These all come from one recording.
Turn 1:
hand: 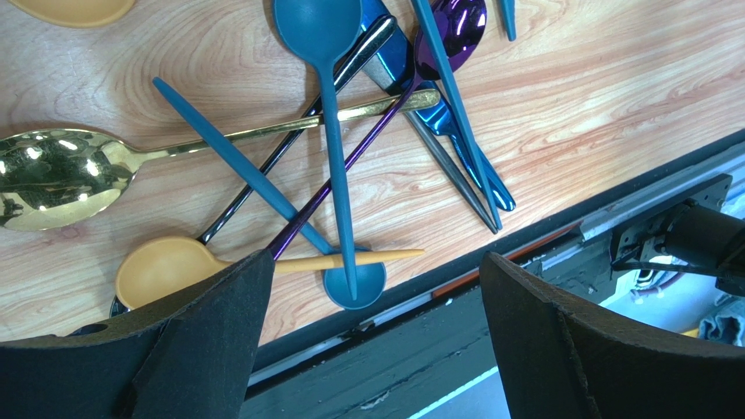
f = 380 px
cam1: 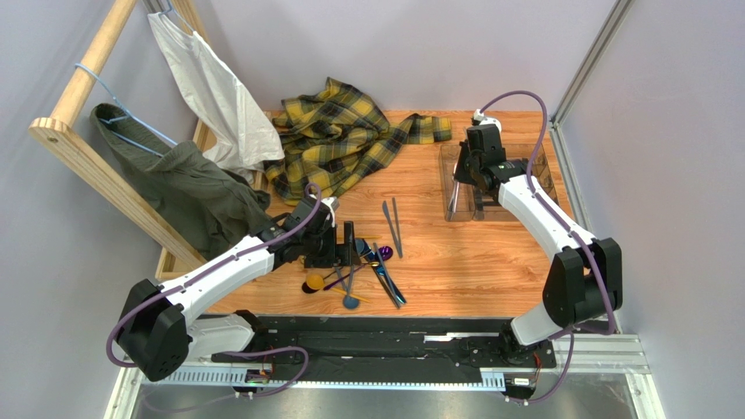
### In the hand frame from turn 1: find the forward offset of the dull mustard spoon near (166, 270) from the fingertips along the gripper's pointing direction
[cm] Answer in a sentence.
Only counting the approach direction, the dull mustard spoon near (166, 270) is forward of the fingertip plane by 1.4 centimetres.

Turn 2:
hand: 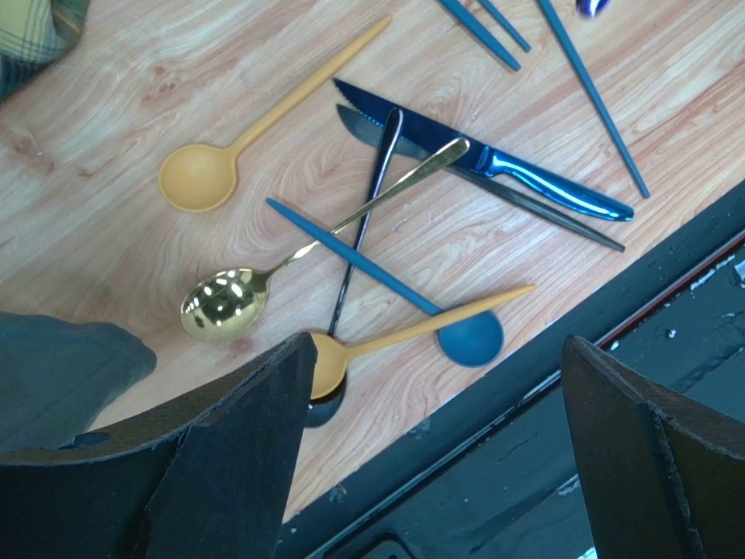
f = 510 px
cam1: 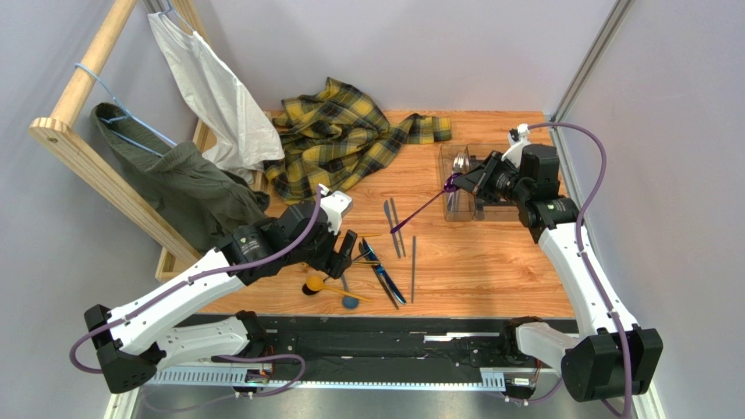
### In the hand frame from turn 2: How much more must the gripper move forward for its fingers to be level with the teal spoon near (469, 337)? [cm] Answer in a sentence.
The remaining forward travel before the fingers are even with the teal spoon near (469, 337) is 10.8 centimetres.

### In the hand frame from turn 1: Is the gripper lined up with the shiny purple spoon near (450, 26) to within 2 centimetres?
nope

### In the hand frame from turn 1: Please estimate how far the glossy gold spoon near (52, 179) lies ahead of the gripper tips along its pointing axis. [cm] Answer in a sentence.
The forward distance from the fingertips along the gripper's pointing direction to the glossy gold spoon near (52, 179) is 1.7 centimetres.

